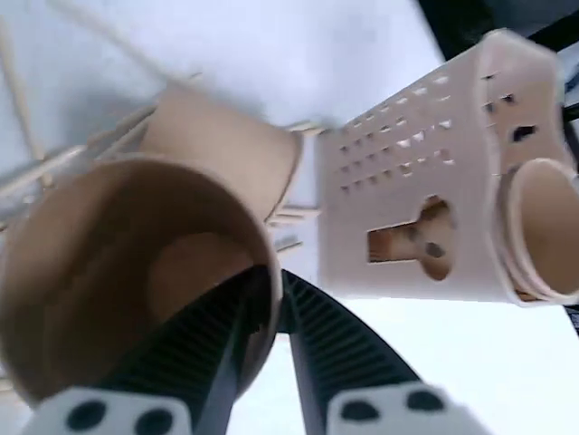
[request] how much further back is pixel x=269, y=227 compared to pixel x=469, y=194
A rough figure will do.
[reply] My estimate is 10 cm.
[request] Pixel x=159, y=353 to pixel x=14, y=122, how far? A rough figure will do.
[reply] 22 cm or so.
[request] Which of pixel x=159, y=353 or pixel x=510, y=294 is the shorter distance from the camera?
[reply] Going with pixel x=159, y=353.
[request] How much distance separates the camera from pixel x=14, y=122? A rough figure will do.
[reply] Somewhere near 24 cm.
[request] Compute the depth of pixel x=466, y=129 in camera coordinates. A rough figure will do.
[reply] I'd estimate 22 cm.
[request] How far from the camera would you say pixel x=222, y=133 is? A rough figure will do.
[reply] About 24 cm from the camera.
